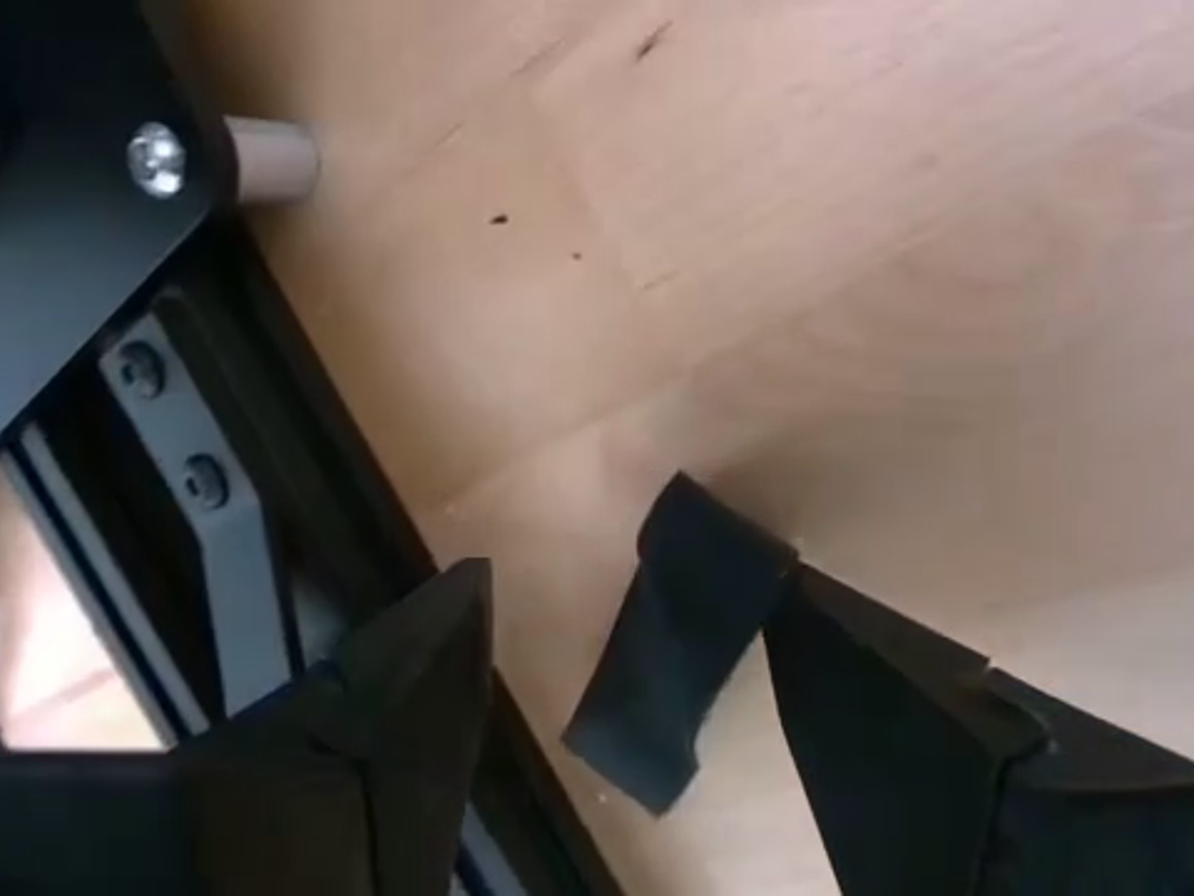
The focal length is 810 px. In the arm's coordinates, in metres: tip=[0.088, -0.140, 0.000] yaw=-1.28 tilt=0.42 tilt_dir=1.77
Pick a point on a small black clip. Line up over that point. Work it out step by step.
Small black clip: at (682, 633)
Where the gripper would land: (633, 586)
Error right in the picture: about 0.008 m
Error up in the picture: about -0.005 m
Picture right, in the arm's axes = (cos(yaw), sin(yaw)) = (cos(-1.28), sin(-1.28)) = (0.287, -0.958)
Picture up, in the arm's axes = (-sin(yaw), cos(yaw)) = (0.958, 0.287)
Move = error right * picture right + error up * picture up = 0.008 * (0.287, -0.958) + (-0.005) * (0.958, 0.287) = (-0.002, -0.009) m
Target = tip + move = (0.088, -0.140) + (-0.002, -0.009) = (0.086, -0.149) m
Distance to move = sqrt((-0.002)^2 + (-0.009)^2) = 0.009 m
Lined up to begin with (within 0.02 m)? 0.009 < 0.02, so yes
